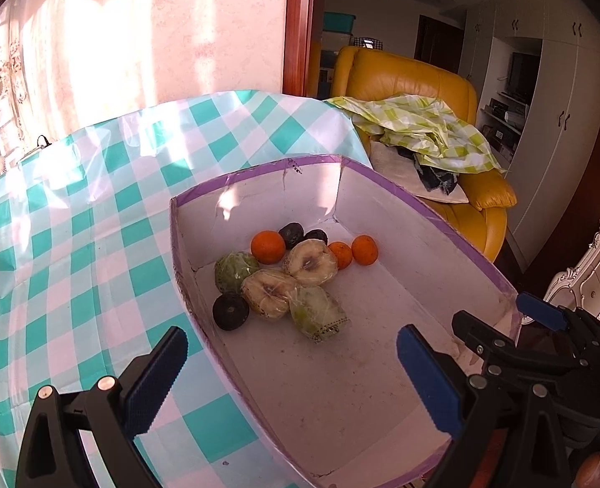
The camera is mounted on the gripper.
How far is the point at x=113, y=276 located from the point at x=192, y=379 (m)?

0.203 meters

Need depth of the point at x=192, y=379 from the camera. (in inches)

8.6 inches

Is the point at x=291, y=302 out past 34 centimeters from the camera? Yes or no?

no

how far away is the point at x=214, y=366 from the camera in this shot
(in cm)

23.2 centimeters

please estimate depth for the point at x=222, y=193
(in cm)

28.7 centimeters

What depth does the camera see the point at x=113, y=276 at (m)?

0.298 meters

